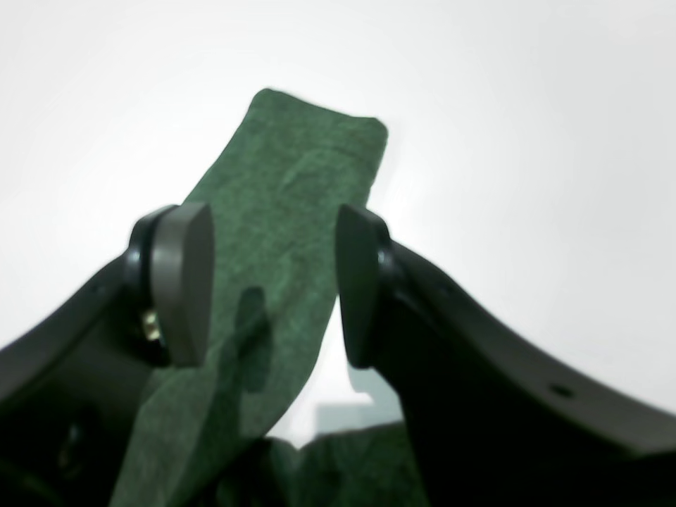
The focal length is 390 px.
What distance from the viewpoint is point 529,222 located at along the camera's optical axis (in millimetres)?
175

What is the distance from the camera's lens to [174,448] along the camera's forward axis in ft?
0.458

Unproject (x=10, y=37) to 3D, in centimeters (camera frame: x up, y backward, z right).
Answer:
(13.9, -22.2, -21.0)

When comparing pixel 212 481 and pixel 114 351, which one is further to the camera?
pixel 212 481

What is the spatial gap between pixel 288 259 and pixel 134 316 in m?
0.082

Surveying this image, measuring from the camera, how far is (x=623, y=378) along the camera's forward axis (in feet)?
0.522

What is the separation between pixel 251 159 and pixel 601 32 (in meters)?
0.175

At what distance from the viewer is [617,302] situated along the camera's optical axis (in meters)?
0.166

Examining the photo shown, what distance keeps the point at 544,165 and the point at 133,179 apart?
0.199 m

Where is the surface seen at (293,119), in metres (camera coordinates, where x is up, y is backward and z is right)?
(0.066, -0.189, -0.022)

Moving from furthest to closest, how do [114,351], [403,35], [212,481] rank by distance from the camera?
[403,35], [212,481], [114,351]

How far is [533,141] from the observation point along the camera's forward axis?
183 millimetres

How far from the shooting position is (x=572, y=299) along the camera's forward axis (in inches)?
6.56

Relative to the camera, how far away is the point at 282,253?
0.157 meters

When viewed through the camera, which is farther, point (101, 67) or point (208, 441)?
point (101, 67)

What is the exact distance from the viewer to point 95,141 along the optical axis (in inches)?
7.93

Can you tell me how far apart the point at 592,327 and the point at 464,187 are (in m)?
0.074

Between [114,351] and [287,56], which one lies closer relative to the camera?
[114,351]

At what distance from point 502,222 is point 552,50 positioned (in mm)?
89

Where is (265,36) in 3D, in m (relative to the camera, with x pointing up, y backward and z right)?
(0.117, -0.205, -0.039)

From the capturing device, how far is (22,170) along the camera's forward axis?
20.2 cm

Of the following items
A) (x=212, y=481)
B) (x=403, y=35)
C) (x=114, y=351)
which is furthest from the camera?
(x=403, y=35)

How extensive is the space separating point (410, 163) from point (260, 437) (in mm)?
133
